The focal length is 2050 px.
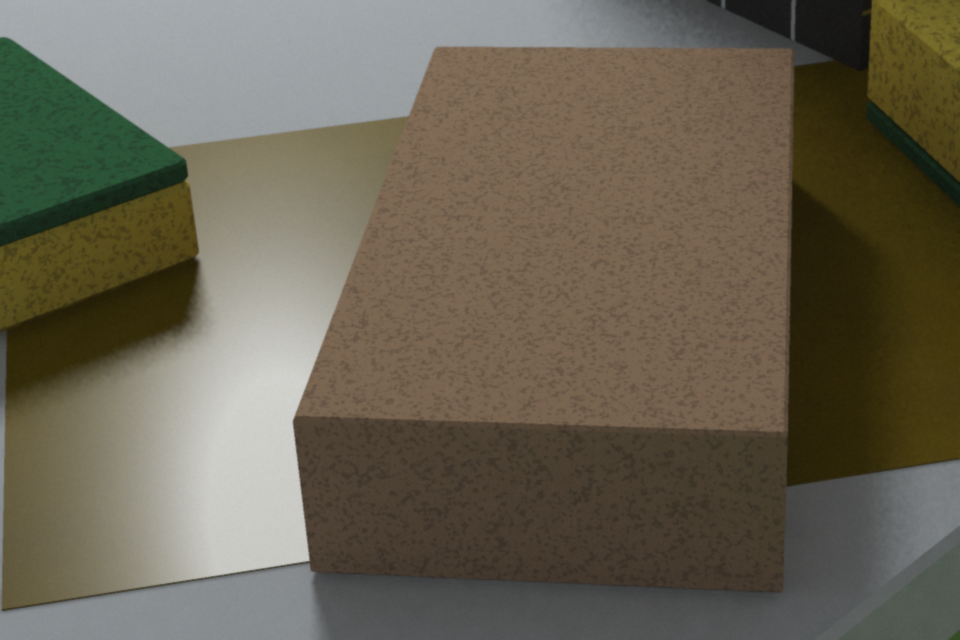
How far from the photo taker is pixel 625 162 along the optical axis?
49.8 cm

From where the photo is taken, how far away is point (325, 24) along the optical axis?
68.5 cm

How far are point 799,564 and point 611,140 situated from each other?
13.1 centimetres

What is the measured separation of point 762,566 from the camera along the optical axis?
41.3 centimetres

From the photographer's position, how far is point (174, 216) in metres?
0.538

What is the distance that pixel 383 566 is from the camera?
42.7 centimetres

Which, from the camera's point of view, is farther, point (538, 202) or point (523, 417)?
point (538, 202)

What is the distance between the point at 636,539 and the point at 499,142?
0.134 metres

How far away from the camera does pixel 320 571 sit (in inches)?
16.93

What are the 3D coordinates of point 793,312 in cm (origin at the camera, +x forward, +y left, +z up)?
(51.0, -7.8, 0.2)

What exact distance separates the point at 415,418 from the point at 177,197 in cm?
15.4

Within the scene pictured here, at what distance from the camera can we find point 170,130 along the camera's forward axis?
62.1 centimetres

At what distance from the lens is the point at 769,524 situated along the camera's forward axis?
1.338 ft

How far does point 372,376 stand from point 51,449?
96mm

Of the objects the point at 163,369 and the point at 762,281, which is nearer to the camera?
the point at 762,281

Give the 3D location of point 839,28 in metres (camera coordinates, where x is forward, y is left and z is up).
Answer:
(0.630, -0.111, 0.090)
